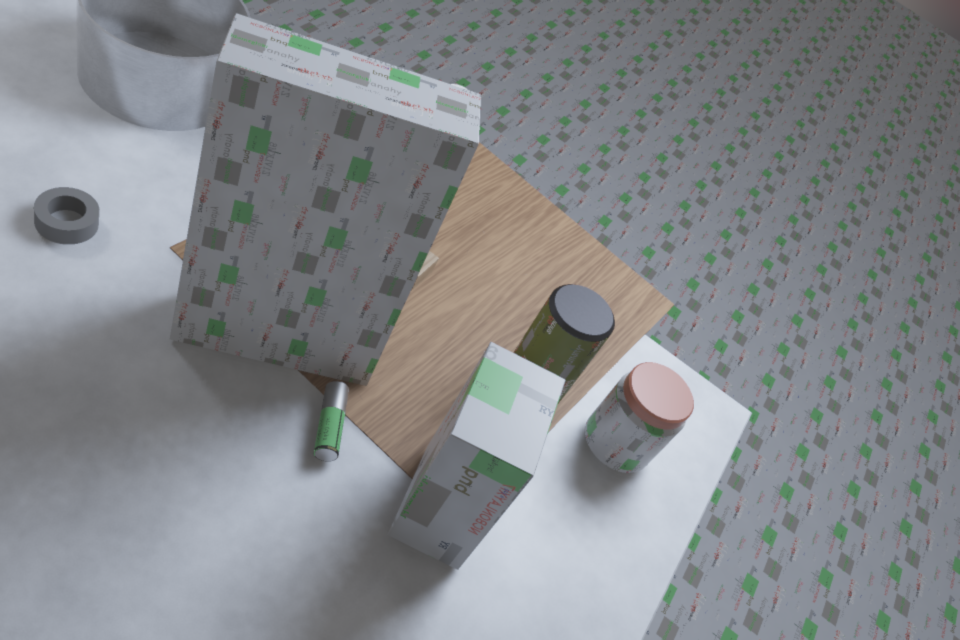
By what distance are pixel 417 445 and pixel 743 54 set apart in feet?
10.464

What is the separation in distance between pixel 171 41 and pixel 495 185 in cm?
40.8

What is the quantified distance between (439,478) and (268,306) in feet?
0.691

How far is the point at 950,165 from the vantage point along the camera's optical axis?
11.779 ft

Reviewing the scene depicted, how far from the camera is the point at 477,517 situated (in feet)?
2.214

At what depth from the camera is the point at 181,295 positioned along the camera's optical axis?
2.394 ft

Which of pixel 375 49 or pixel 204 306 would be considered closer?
pixel 204 306

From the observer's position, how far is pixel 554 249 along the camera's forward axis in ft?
3.394

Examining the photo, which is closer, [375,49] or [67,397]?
[67,397]

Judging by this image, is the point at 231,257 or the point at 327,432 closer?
the point at 231,257

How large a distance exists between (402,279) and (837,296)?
232.1cm

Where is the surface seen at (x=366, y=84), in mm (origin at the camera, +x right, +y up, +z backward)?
(-77, 160, -602)

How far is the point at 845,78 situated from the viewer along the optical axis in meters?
3.756

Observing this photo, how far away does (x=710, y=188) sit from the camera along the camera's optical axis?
2844 millimetres

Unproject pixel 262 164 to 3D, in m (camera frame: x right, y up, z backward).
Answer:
(-0.153, 0.109, -0.624)

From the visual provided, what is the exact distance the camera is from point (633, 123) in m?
2.923

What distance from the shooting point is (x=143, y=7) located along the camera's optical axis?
3.245 ft
